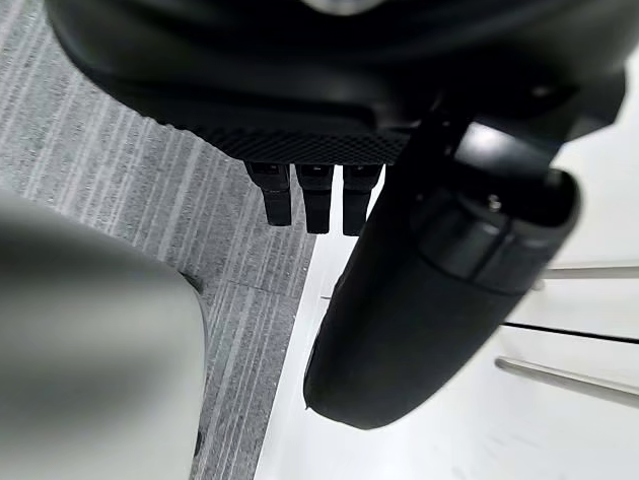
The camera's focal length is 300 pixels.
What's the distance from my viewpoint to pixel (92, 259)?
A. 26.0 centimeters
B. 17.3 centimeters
B.
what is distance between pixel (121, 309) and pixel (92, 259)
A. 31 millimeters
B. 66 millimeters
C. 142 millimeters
A.
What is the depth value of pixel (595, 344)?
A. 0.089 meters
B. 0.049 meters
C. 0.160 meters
C.
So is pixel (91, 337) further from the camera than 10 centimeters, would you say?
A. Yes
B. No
A.
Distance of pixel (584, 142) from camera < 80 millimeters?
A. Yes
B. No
B.
